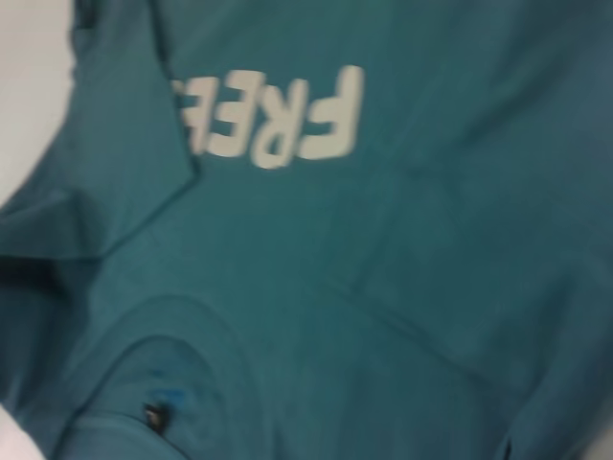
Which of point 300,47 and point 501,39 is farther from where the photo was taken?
point 300,47

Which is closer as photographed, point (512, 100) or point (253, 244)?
point (512, 100)

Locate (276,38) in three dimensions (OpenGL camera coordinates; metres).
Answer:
(-0.020, 0.109, -0.328)

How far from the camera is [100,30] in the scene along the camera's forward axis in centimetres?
47.5

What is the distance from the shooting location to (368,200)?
0.849 feet

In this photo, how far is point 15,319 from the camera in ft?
1.286

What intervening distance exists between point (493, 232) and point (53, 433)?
0.307 meters

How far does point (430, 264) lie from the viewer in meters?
0.232

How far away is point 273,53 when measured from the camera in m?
0.327

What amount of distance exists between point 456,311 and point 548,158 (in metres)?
0.065

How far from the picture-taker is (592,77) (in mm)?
205

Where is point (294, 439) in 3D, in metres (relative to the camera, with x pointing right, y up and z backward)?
(-0.008, -0.091, -0.256)

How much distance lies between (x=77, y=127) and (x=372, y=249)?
1.017 feet

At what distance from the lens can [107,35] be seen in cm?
46.4

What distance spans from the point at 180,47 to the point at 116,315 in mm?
182

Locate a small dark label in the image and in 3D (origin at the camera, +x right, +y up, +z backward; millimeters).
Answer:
(152, 413), at (-87, -100, -321)

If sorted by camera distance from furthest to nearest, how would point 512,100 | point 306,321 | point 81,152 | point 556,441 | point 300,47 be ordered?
point 81,152
point 300,47
point 306,321
point 512,100
point 556,441

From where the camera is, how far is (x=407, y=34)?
26.7 centimetres
